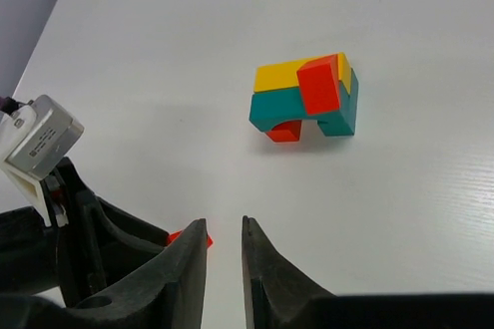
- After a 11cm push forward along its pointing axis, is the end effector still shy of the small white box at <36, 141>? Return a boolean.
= false
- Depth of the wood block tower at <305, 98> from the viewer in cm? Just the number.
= 29.2
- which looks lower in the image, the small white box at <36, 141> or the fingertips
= the fingertips
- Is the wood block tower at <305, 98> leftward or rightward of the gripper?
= right
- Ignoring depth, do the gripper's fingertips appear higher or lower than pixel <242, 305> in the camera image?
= higher
